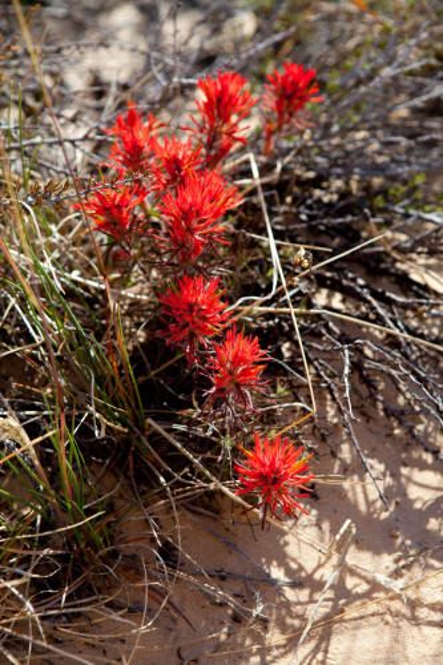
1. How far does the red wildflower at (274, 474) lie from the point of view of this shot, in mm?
474 millimetres
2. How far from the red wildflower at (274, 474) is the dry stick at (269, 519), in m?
0.076 metres
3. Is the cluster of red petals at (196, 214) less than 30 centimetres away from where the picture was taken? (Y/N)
N
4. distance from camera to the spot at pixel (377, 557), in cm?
54.9 centimetres
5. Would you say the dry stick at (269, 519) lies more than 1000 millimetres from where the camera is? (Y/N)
N
